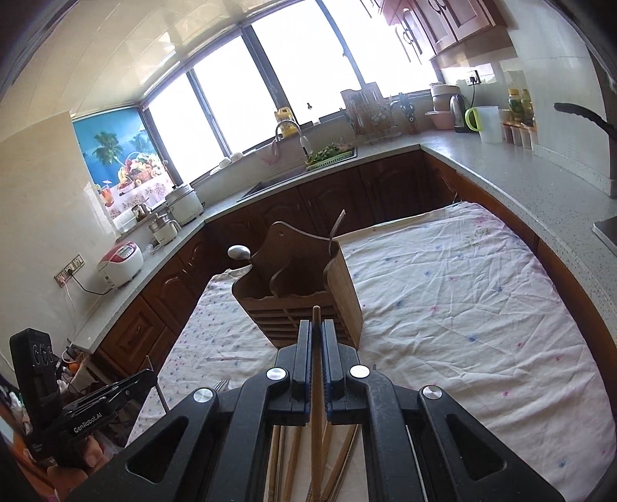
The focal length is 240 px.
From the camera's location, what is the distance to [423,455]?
0.048 meters

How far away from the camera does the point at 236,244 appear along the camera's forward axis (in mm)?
1562

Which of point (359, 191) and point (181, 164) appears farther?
point (181, 164)

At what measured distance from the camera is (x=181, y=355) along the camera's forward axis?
453 millimetres

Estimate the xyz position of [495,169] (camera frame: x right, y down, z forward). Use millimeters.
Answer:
(514, -270, 483)

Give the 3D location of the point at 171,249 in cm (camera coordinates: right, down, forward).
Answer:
(-83.7, -9.2, 122.7)

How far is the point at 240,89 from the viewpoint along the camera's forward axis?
1.573 metres

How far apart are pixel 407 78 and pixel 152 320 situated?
2.329 m

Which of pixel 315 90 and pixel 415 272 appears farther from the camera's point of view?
pixel 315 90

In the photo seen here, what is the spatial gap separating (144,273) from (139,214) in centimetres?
80.4

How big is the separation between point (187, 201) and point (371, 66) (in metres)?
1.825

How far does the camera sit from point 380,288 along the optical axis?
15.81 inches

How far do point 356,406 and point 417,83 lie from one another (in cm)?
206.2

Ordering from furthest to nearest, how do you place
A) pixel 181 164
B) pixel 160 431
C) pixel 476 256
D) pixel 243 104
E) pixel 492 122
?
1. pixel 181 164
2. pixel 243 104
3. pixel 492 122
4. pixel 476 256
5. pixel 160 431

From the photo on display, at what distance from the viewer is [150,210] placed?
63.43 inches

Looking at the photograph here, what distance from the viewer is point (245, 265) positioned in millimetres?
1650

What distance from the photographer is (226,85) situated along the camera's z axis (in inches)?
61.03
